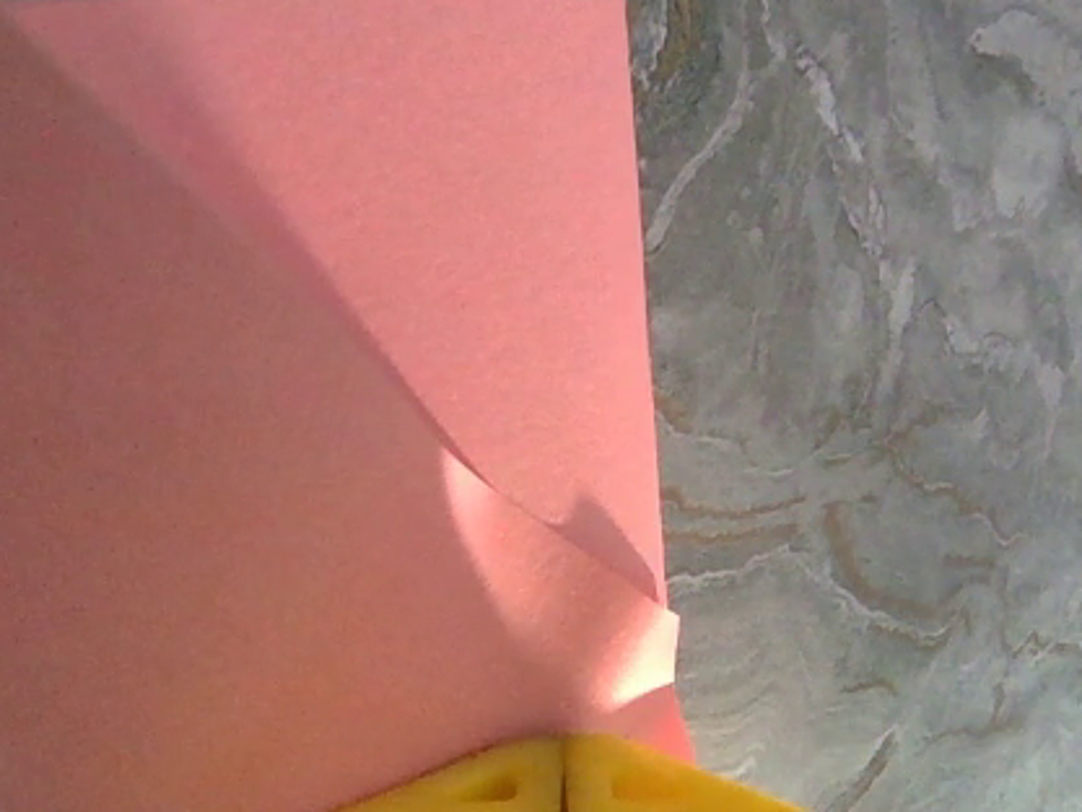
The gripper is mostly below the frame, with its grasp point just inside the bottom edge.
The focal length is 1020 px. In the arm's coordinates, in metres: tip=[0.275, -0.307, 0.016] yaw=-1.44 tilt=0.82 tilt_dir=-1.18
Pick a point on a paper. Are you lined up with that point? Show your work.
Paper: pixel (219, 434)
Where the gripper would land, going straight down: (544, 784)
Error right in the image: about -0.029 m
Error up in the image: about 0.040 m
Image right, in the arm's axes = (cos(yaw), sin(yaw)) = (cos(-1.44), sin(-1.44)) = (0.130, -0.991)
Image up, in the arm's axes = (-sin(yaw), cos(yaw)) = (0.991, 0.130)
Move = error right * image right + error up * image up = -0.029 * (0.130, -0.991) + 0.040 * (0.991, 0.130) = (0.036, 0.034) m
Target = tip + move = (0.275, -0.307) + (0.036, 0.034) = (0.311, -0.273) m
Length of the move = sqrt(0.036^2 + 0.034^2) = 0.050 m
Lined up (within 0.02 m)? 0.050 >= 0.02, so no
